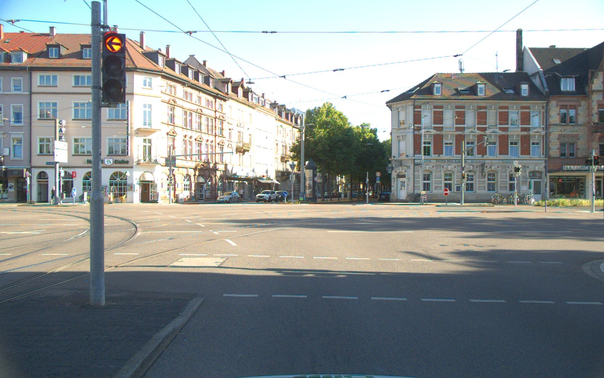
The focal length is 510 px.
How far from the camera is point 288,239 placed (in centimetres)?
1402

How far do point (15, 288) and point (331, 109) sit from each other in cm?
6446

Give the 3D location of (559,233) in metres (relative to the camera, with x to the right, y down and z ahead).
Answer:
(8.41, 1.50, 16.92)

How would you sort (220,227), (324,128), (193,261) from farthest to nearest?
1. (324,128)
2. (220,227)
3. (193,261)

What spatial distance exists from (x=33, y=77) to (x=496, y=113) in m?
52.5

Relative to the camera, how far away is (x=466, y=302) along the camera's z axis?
691cm

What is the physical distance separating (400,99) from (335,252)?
4969cm

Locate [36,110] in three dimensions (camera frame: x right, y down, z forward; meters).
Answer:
(-30.34, -8.03, 56.98)

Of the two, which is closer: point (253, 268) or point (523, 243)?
point (253, 268)

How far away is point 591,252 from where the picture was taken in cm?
1236

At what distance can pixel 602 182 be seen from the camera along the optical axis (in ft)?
209

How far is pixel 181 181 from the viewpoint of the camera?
63507 millimetres

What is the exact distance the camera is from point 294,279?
27.1 ft

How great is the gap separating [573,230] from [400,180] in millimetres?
41434

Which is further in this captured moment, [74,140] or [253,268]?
[74,140]

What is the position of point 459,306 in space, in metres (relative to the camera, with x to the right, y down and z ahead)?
(2.01, 1.51, 6.69)

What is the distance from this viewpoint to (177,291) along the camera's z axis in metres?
7.06

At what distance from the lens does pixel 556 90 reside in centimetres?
5826

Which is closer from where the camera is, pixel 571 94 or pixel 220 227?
pixel 220 227

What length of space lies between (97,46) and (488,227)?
16.0m

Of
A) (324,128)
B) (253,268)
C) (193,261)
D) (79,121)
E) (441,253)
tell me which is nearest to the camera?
(253,268)

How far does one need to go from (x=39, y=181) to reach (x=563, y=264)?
193ft

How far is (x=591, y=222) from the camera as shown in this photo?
2166 centimetres
